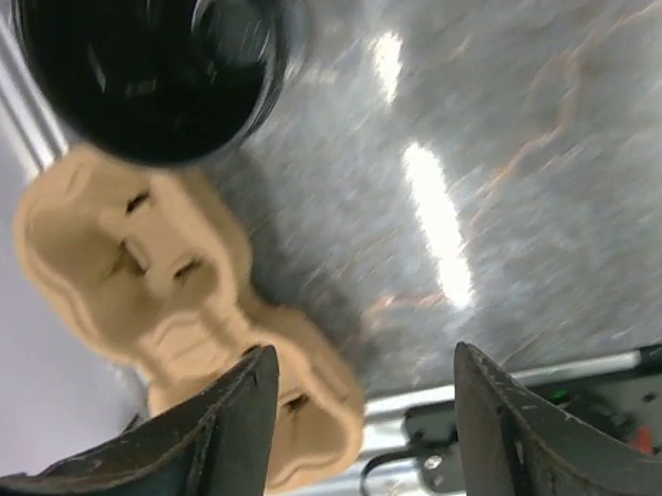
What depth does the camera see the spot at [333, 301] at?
34.3 centimeters
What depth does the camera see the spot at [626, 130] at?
27.2 centimeters
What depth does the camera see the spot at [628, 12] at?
25.4 centimeters
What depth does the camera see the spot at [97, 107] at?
21.9 centimeters
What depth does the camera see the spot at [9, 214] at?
37.3 centimeters
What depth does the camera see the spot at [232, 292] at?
27.7 centimeters
